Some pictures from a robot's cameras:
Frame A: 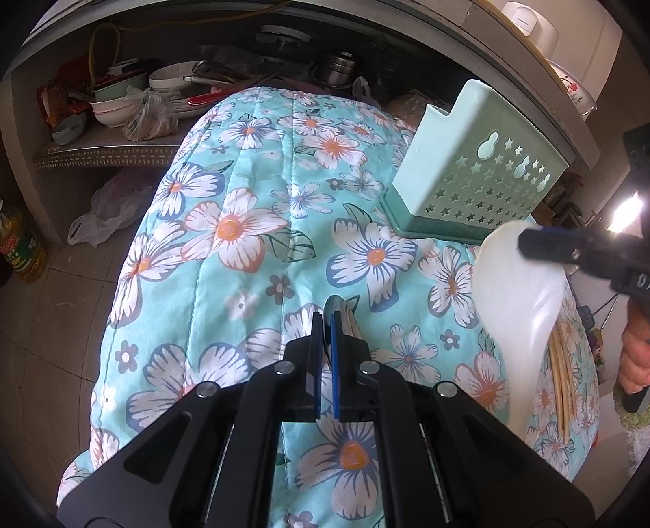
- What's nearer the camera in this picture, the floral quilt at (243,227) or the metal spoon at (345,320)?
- the metal spoon
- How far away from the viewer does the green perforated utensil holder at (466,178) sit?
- about 17 centimeters
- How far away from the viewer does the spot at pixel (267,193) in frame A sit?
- about 18 centimeters
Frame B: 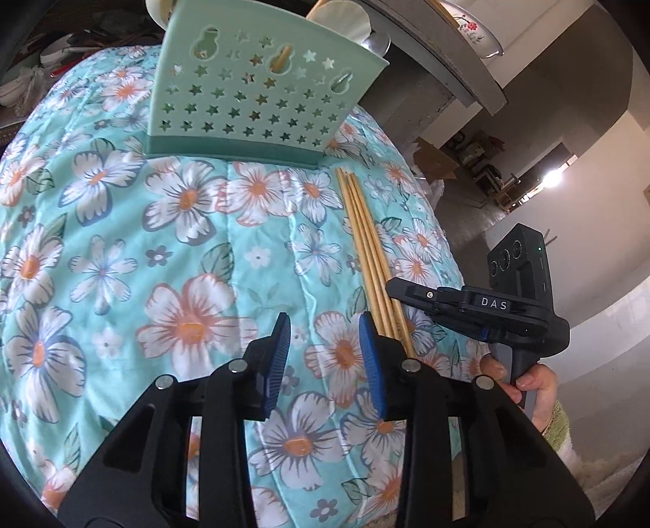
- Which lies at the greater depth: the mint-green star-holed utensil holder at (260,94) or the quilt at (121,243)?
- the mint-green star-holed utensil holder
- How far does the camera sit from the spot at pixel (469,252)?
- about 190 centimeters
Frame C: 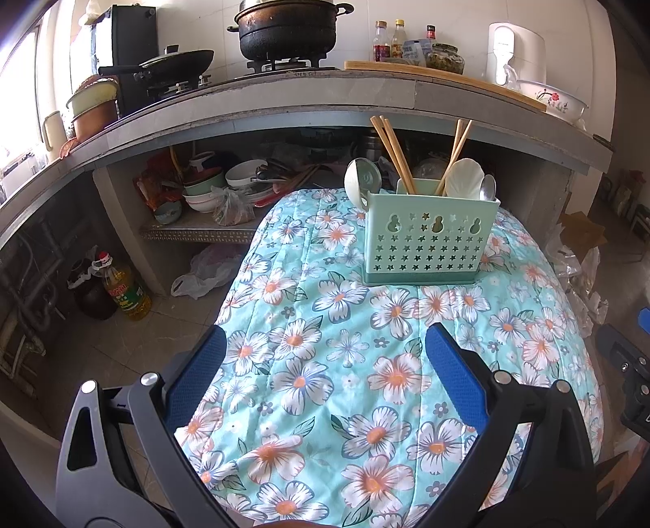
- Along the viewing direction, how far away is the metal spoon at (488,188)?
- about 29 centimeters
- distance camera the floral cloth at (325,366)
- about 27 centimeters
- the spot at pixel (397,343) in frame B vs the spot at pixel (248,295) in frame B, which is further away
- the spot at pixel (248,295) in frame B
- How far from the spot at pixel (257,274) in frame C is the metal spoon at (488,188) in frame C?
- about 37 centimeters
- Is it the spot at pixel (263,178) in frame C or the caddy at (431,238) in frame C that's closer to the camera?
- the caddy at (431,238) in frame C
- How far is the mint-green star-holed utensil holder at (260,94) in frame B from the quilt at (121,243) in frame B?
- about 15 centimeters
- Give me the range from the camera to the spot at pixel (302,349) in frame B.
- about 16 centimeters
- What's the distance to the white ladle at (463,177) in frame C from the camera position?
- about 31 centimeters
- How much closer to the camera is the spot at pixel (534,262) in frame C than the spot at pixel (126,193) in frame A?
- 26 centimeters
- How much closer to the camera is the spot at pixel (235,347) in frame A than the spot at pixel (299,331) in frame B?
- 5 centimeters
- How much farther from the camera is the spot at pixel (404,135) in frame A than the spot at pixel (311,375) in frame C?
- 9 centimeters
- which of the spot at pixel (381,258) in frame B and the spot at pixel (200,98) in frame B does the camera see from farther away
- the spot at pixel (381,258) in frame B
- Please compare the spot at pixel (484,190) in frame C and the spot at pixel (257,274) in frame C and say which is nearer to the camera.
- the spot at pixel (484,190) in frame C
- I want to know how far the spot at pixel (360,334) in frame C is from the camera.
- about 30 centimeters
